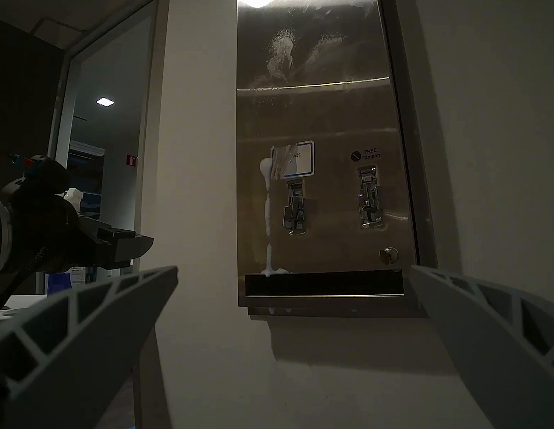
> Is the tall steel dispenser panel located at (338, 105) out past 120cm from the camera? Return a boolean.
false
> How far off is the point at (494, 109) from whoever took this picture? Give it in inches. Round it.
approximately 18in
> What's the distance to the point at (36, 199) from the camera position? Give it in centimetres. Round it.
approximately 31cm
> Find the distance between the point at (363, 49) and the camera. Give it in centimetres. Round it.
approximately 53cm
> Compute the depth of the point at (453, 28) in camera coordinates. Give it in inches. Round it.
approximately 20in
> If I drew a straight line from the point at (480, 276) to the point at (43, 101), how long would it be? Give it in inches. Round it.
approximately 89in
